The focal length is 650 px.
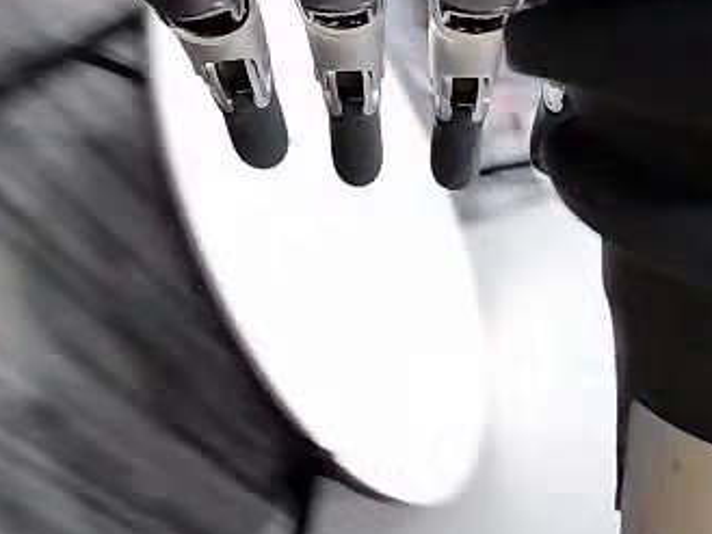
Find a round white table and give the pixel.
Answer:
[356, 342]

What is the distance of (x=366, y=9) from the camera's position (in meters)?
0.154

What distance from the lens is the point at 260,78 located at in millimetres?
158

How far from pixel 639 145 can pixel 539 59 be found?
1.3 centimetres

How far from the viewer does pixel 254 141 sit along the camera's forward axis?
0.577 ft

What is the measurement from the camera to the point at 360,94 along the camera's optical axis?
0.182 metres

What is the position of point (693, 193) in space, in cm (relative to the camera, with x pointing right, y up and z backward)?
(3.1, 0.7, -5.9)

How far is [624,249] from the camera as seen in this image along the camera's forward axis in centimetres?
6.7

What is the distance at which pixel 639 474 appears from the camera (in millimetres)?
80

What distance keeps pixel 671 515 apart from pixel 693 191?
0.044 meters

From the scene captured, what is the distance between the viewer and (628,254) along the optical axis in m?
0.070

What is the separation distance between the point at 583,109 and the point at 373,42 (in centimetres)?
10.5

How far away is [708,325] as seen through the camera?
0.212 feet

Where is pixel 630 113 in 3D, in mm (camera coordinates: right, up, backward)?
(26, 14, -61)
